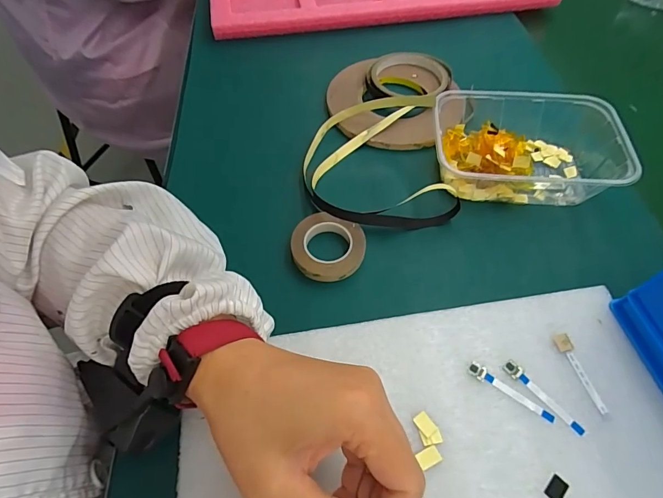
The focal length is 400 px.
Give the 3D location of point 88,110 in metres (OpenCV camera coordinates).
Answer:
(-0.531, -0.301, 0.864)

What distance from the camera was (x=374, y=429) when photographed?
179 millimetres

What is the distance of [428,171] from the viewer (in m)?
0.400

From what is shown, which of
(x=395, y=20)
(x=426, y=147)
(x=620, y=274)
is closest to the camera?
(x=620, y=274)

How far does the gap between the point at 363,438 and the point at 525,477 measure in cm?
13.6

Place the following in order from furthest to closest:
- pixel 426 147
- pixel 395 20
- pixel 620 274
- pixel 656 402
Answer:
1. pixel 395 20
2. pixel 426 147
3. pixel 620 274
4. pixel 656 402

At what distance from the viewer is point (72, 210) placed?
287 millimetres

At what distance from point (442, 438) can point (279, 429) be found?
0.125 m

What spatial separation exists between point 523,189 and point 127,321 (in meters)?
0.347

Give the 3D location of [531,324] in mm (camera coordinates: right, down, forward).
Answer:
(151, 57, 300)

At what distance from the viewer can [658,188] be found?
39.9 cm

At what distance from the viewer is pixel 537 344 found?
0.957 feet

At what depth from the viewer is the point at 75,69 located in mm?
784

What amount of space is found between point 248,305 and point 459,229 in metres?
0.205

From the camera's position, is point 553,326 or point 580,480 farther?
point 553,326

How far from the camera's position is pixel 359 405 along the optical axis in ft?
0.596

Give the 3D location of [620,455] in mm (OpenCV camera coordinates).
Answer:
(183, 130, 252)

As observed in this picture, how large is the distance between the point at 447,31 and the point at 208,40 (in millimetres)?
328

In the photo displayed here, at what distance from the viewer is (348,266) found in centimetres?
32.5

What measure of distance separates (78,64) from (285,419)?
875 mm

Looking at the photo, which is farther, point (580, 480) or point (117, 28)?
point (117, 28)

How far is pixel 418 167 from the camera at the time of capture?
15.85 inches
